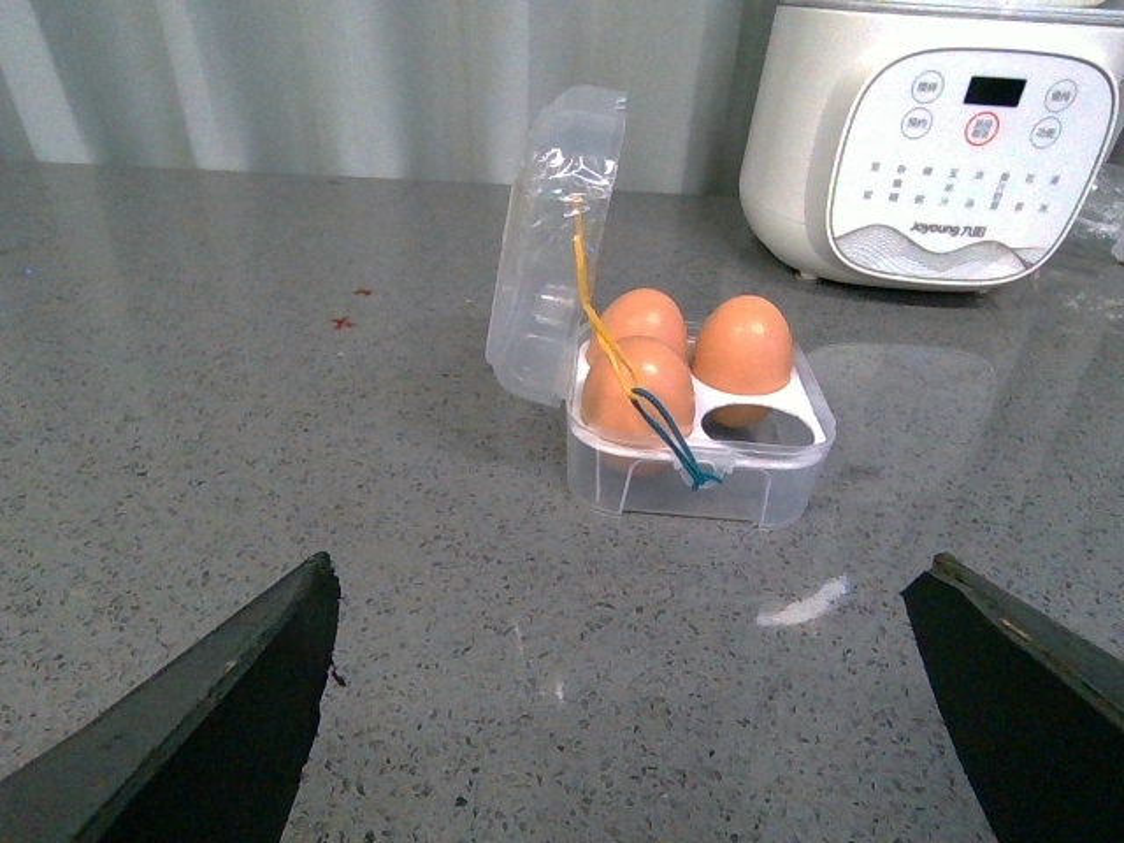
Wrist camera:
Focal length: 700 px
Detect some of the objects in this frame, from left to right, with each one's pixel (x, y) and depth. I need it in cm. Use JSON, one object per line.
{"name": "brown egg", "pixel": [606, 408], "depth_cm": 25.1}
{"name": "brown egg", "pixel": [641, 311], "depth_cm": 28.3}
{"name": "brown egg", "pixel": [745, 346], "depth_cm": 28.0}
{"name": "clear plastic egg container", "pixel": [768, 471], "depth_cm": 24.5}
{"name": "white rice cooker", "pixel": [898, 144], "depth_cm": 40.2}

